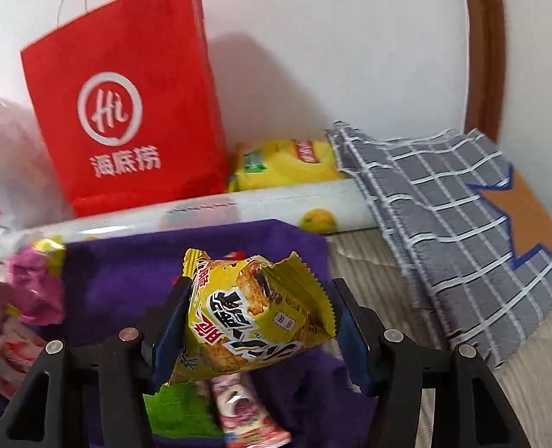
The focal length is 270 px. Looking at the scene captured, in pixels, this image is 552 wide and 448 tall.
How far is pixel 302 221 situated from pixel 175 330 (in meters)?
0.190

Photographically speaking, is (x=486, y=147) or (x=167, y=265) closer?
(x=167, y=265)

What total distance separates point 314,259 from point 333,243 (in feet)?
0.181

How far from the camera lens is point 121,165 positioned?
26.3cm

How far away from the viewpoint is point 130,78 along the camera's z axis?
20.6 cm

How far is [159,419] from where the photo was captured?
0.111 m

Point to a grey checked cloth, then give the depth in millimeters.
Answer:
[450,223], 229 millimeters

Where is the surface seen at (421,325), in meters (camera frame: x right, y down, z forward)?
(0.121, 0.084, 0.186)

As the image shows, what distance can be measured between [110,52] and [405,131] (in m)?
0.449

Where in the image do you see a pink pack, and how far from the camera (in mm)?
[248, 417], 123 mm

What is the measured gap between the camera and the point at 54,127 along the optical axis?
22.0 centimetres

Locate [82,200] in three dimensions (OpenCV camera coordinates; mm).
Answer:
(-257, -29, 285)

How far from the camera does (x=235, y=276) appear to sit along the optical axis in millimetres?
84

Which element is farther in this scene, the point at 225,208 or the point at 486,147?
the point at 486,147

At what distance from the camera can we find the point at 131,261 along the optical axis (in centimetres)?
24.3

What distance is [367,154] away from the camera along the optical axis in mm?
246

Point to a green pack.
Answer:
(173, 409)

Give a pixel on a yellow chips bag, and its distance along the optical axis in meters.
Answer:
(281, 162), 0.324 meters

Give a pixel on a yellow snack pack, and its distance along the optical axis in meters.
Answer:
(256,317), 0.080 meters

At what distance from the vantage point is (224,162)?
306 millimetres

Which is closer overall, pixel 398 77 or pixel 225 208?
pixel 225 208

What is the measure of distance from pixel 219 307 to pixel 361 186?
0.759 feet
